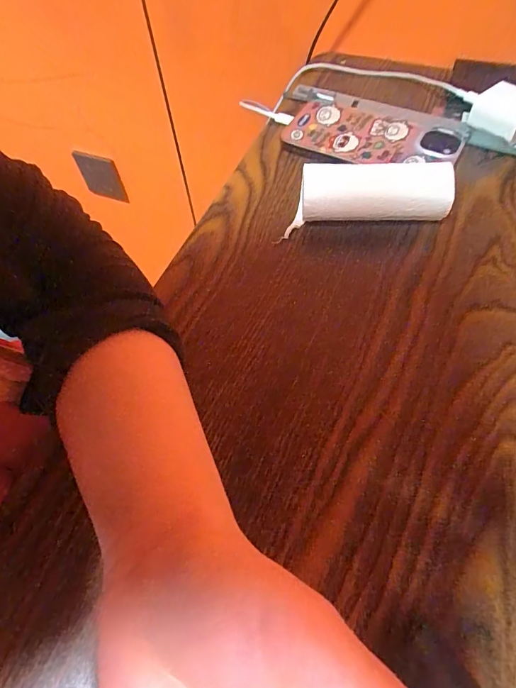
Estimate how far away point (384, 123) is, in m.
0.334
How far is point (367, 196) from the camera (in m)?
0.281
